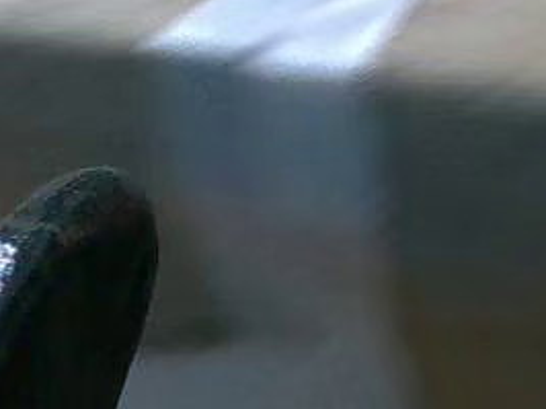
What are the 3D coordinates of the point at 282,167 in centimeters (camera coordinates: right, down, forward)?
(0.2, -0.7, 16.2)

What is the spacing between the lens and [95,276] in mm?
83

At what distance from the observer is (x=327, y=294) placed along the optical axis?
0.587 feet

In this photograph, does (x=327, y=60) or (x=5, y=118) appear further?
(x=5, y=118)

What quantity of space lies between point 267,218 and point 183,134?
0.02 m

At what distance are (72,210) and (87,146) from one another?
102mm

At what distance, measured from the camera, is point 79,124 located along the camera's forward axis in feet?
0.59

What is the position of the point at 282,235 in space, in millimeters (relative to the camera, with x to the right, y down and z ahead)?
(2, 6, 173)

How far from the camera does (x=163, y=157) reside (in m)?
0.17

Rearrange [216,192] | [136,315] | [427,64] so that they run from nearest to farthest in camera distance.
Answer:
[136,315] < [427,64] < [216,192]

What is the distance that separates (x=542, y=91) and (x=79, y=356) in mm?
88

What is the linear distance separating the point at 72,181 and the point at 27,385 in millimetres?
29

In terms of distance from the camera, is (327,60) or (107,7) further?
(107,7)

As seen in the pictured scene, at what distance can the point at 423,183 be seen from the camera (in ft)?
0.49

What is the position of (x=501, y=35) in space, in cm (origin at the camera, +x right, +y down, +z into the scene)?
(4.3, -3.1, 15.1)

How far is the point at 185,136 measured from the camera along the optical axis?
0.17m

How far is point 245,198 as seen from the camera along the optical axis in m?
0.17

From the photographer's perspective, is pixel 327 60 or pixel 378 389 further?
pixel 378 389

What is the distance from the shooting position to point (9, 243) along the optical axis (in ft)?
0.25

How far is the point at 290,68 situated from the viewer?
0.498 ft

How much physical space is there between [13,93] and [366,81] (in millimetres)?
82

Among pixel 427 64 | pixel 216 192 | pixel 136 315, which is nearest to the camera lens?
pixel 136 315
